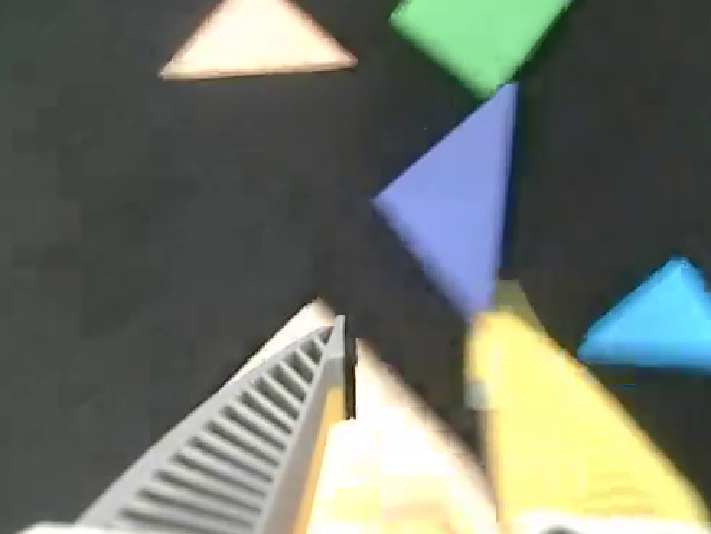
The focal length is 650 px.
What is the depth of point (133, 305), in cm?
18.1
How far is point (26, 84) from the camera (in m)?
0.179
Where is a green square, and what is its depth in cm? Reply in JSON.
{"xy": [483, 0], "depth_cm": 17.0}
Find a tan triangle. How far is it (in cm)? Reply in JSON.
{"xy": [253, 36], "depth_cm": 18.0}
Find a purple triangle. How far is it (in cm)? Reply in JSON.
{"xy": [455, 202], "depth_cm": 17.9}
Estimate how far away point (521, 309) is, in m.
0.181
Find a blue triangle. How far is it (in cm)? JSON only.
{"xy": [664, 326], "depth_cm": 18.0}
